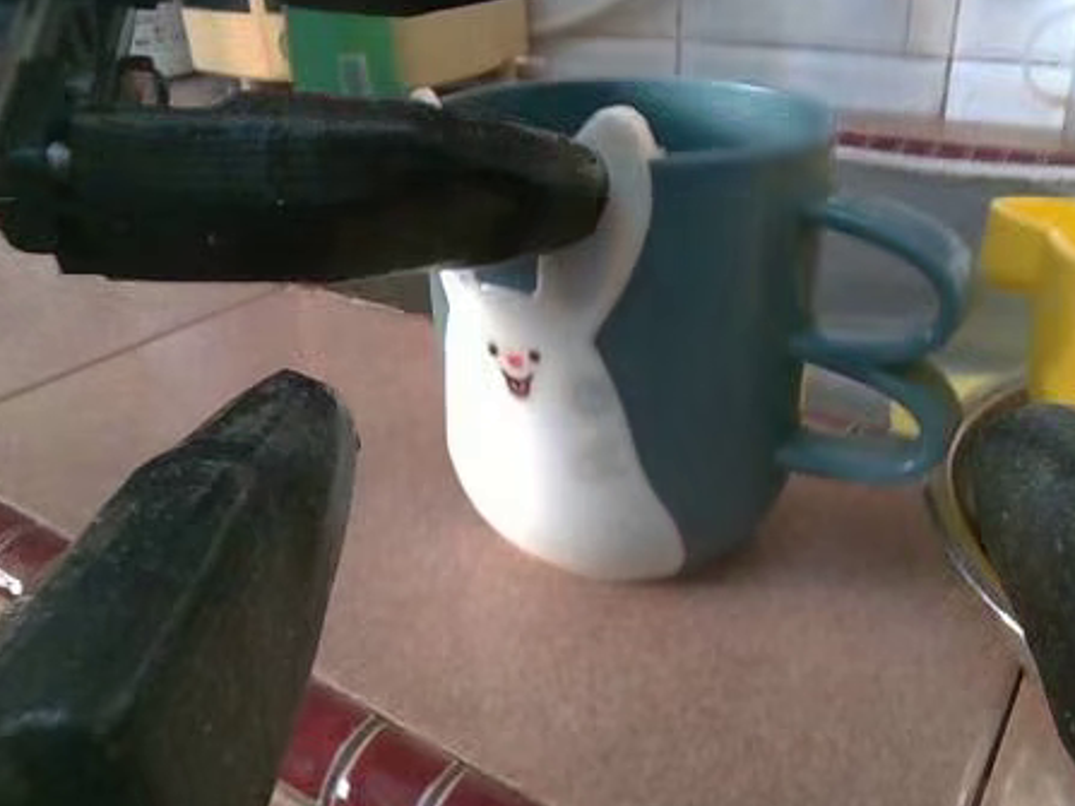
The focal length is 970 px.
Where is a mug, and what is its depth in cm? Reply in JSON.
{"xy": [626, 366], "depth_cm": 17.0}
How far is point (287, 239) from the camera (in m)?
0.124
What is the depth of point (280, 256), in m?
0.126
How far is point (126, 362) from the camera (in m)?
0.321
